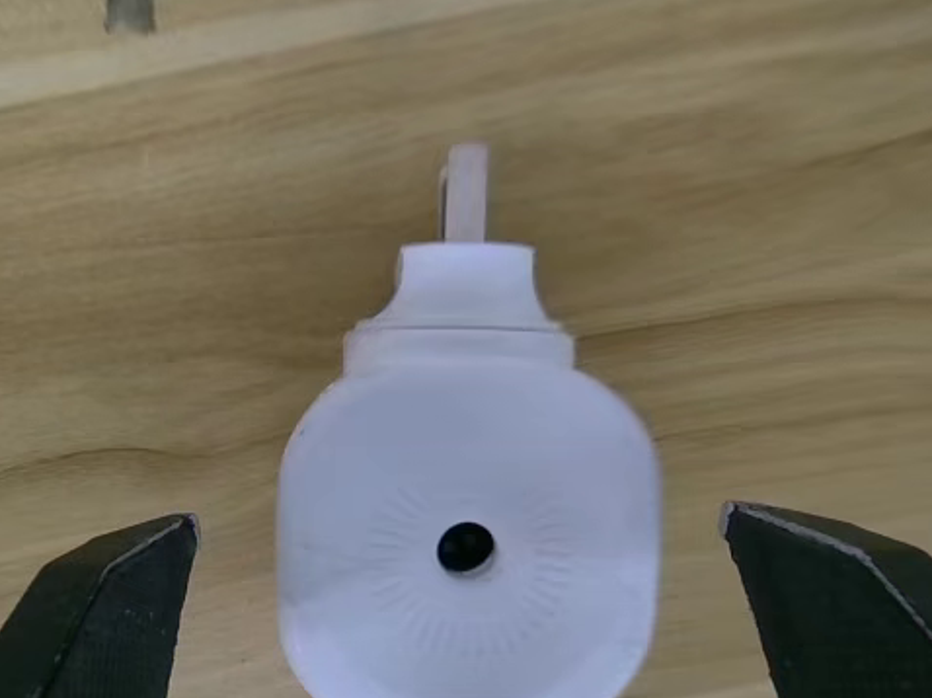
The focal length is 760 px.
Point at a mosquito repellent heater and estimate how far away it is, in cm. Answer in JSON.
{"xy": [468, 525], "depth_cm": 10.4}
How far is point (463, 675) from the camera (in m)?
0.103
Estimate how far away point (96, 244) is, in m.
0.143
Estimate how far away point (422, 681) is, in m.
0.103
